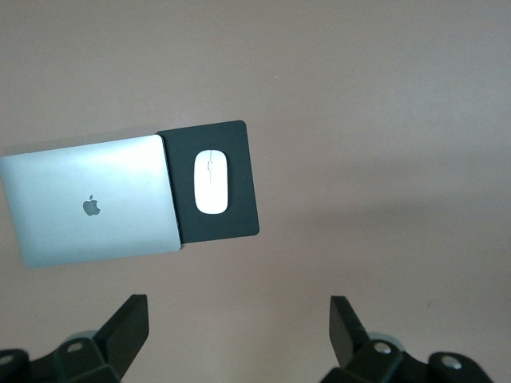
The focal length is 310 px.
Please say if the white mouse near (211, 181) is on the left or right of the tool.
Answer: Left, no doubt.
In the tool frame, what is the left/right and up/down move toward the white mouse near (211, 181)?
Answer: You'd move 0.072 metres to the left and 0.052 metres up.
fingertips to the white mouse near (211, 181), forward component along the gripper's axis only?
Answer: 0.379 metres from the fingertips.
